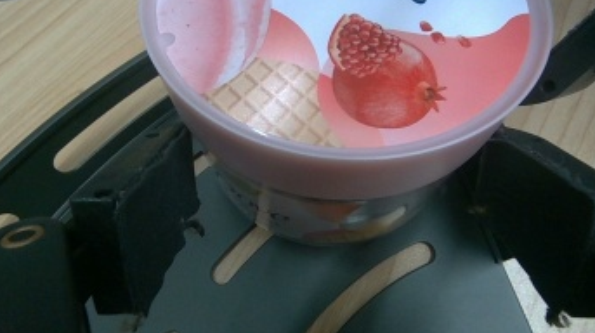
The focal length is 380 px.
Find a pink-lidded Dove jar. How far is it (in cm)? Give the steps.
Pixel: (349, 40)
Opposite edges: (165, 84), (533, 84)
Size in pixels = 533 - 165 = 368 px
Physical size ≈ 6.9 cm
Depth = focal length * physical size / size in pixels = 380 * 6.9 / 368 = 7.1 cm
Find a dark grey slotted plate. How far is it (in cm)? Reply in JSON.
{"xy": [451, 302], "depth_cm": 13.1}
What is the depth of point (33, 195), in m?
0.135
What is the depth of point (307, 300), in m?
0.134
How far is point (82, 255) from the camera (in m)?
0.067
